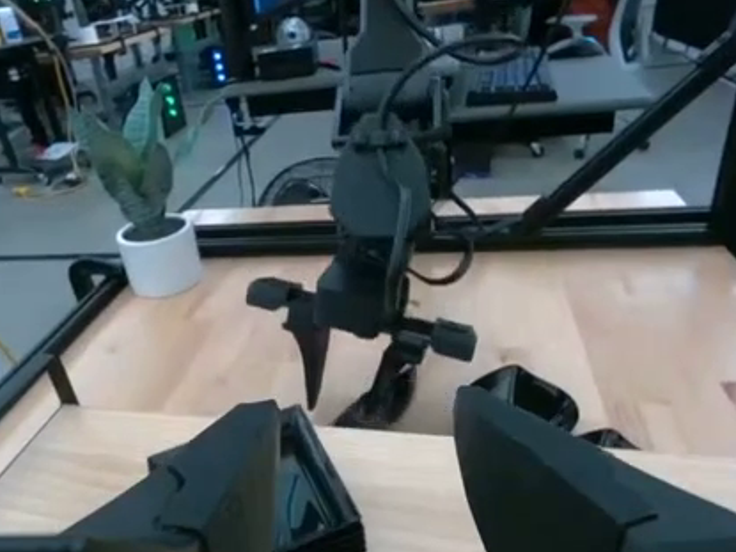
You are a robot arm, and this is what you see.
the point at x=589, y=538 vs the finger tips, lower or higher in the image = lower
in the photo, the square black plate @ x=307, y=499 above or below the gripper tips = below
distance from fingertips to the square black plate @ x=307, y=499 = 10 centimeters
